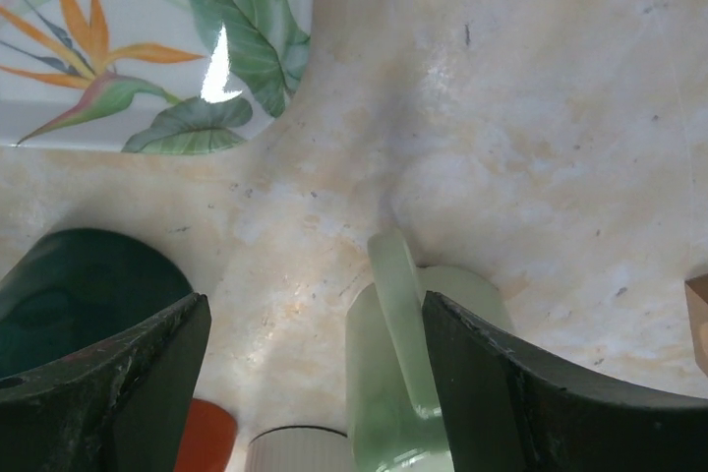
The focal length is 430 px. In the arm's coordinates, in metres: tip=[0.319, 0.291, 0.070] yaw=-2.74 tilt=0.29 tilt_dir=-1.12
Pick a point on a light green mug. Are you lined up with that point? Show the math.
Light green mug: at (394, 412)
Where the gripper would land: (318, 219)
Gap right in the image ~ 0.030 m
Gap up in the image ~ -0.041 m
Image right, in the arm's axes = (cos(yaw), sin(yaw)) = (cos(-2.74), sin(-2.74)) = (-0.920, -0.391)
Image up, in the arm's axes = (-sin(yaw), cos(yaw)) = (0.391, -0.920)
Move = gap right * image right + gap up * image up = 0.030 * (-0.920, -0.391) + (-0.041) * (0.391, -0.920) = (-0.044, 0.026) m
Target = tip + move = (0.319, 0.291) + (-0.044, 0.026) = (0.275, 0.317) m
Length of the move = sqrt((-0.044)**2 + 0.026**2) = 0.051 m
Lined up (within 0.02 m)? 0.051 >= 0.02, so no
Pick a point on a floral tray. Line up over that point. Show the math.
Floral tray: at (134, 76)
Where the gripper would land: (318, 219)
Gap right in the image ~ -0.068 m
Gap up in the image ~ 0.063 m
Image right, in the arm's axes = (cos(yaw), sin(yaw)) = (cos(-2.74), sin(-2.74)) = (-0.920, -0.391)
Image up, in the arm's axes = (-sin(yaw), cos(yaw)) = (0.391, -0.920)
Move = gap right * image right + gap up * image up = -0.068 * (-0.920, -0.391) + 0.063 * (0.391, -0.920) = (0.087, -0.031) m
Target = tip + move = (0.319, 0.291) + (0.087, -0.031) = (0.406, 0.260) m
Length of the move = sqrt(0.087**2 + (-0.031)**2) = 0.092 m
Lined up to begin with (within 0.02 m)? 0.092 >= 0.02, so no
